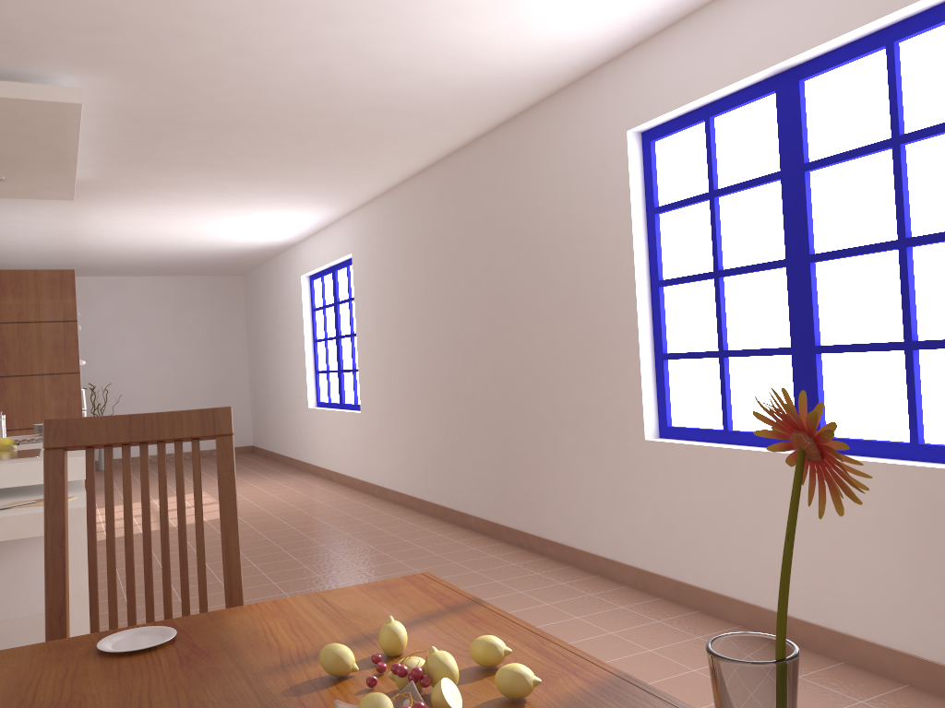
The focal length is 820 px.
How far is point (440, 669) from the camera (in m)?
0.93
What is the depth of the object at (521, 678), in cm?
92.5
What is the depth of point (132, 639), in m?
1.19
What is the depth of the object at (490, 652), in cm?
102.4
